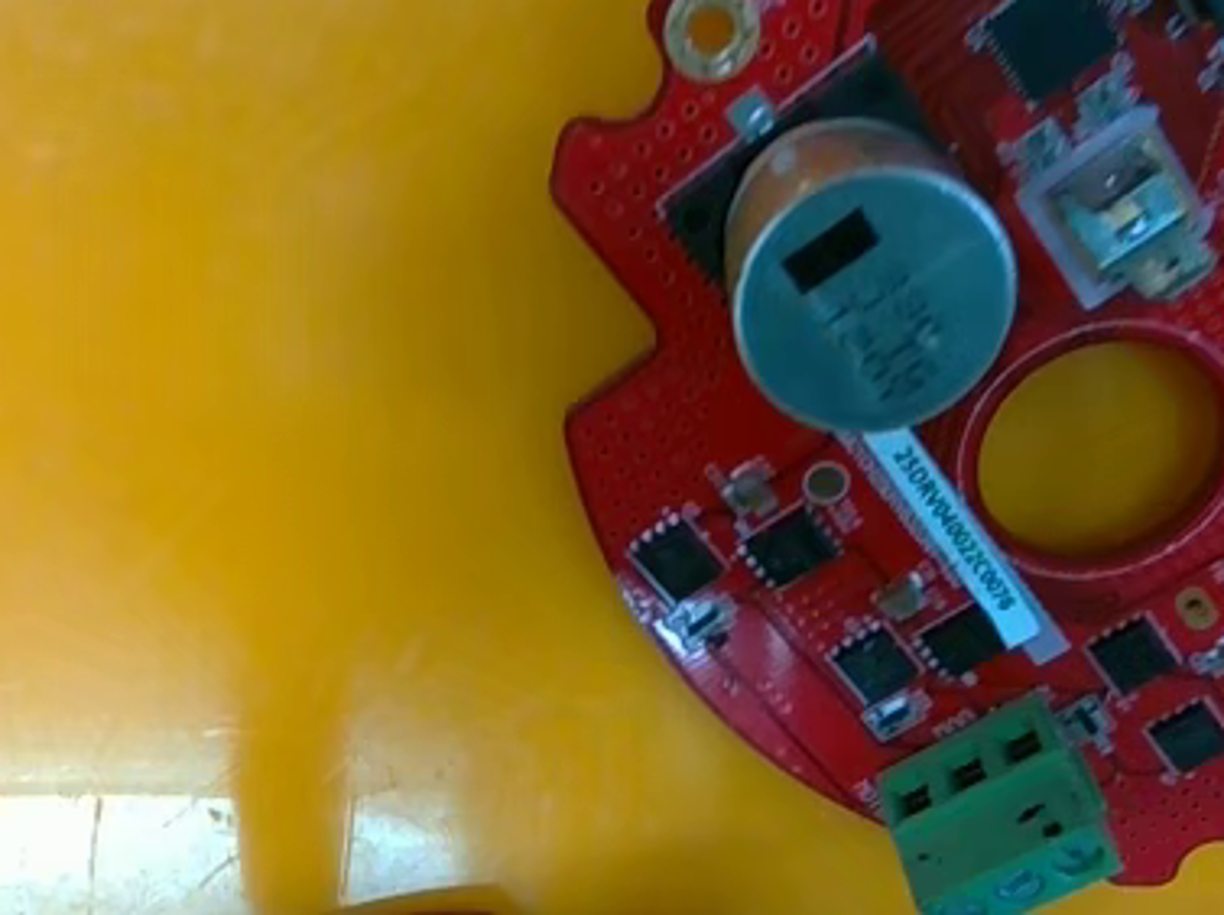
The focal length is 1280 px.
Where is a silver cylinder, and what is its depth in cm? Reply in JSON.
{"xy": [845, 274], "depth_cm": 7.2}
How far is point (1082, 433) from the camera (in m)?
0.098
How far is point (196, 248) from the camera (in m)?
0.091
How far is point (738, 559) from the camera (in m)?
0.101
